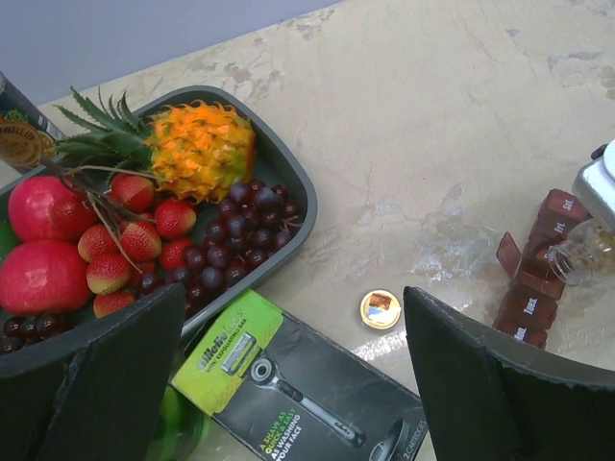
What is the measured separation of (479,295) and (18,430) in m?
0.356

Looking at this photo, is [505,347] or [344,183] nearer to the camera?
[505,347]

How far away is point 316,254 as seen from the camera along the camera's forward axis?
0.387m

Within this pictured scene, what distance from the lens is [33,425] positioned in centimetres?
6.6

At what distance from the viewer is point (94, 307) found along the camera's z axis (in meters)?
0.351

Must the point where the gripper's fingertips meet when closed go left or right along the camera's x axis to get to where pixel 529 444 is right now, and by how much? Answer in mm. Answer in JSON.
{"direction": "right", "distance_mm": 46}

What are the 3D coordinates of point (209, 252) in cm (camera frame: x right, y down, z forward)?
(-9.3, 1.7, 33.4)

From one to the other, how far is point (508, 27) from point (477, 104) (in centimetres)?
15.3

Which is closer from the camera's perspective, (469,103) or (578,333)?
(578,333)

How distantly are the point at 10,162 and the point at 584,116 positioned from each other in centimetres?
68.3

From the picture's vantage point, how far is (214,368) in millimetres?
295

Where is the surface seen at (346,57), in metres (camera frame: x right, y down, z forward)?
(0.045, -0.243, 0.514)

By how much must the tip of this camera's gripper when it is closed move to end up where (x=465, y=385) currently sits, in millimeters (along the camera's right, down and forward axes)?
(45, 12, -59)

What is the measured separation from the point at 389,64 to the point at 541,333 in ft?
1.226

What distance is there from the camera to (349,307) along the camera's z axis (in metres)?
0.360

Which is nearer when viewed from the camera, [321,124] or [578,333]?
[578,333]

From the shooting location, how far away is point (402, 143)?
43.9 centimetres

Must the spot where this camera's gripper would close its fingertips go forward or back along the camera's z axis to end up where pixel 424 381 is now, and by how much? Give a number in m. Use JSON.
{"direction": "back", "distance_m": 0.028}

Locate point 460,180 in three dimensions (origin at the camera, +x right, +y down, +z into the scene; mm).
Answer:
(161, -59, 410)

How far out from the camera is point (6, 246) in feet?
1.250

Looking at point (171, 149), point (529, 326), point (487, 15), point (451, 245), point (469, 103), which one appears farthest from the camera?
point (487, 15)

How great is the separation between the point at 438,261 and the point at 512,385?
1.029 ft

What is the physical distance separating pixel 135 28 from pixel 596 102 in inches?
23.25

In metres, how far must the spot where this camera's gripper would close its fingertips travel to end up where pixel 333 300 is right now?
0.222

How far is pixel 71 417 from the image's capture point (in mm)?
77

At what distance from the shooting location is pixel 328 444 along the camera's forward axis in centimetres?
26.5

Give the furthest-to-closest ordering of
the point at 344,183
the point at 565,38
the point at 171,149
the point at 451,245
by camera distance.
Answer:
the point at 565,38
the point at 344,183
the point at 451,245
the point at 171,149
